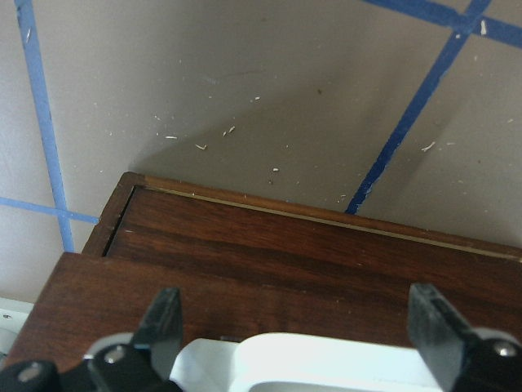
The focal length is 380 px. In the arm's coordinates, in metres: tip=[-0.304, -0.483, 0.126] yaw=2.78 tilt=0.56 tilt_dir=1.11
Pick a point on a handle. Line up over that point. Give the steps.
Handle: at (325, 363)
Where the gripper would land: (298, 117)
Error right in the picture ≈ 0.016 m
Error up in the picture ≈ -0.051 m
Picture right, in the arm's axes = (cos(yaw), sin(yaw)) = (cos(2.78), sin(2.78)) = (-0.935, 0.354)
Picture up, in the arm's axes = (-sin(yaw), cos(yaw)) = (-0.354, -0.935)
Move = error right × picture right + error up × picture up = 0.016 × (-0.935, 0.354) + (-0.051) × (-0.354, -0.935) = (0.003, 0.053) m
Goal = tip + move = (-0.304, -0.483) + (0.003, 0.053) = (-0.301, -0.430) m
Length of the move = √(0.003² + 0.053²) = 0.053 m
Lined up before moving (within 0.02 m)? 0.053 ≥ 0.02, so no
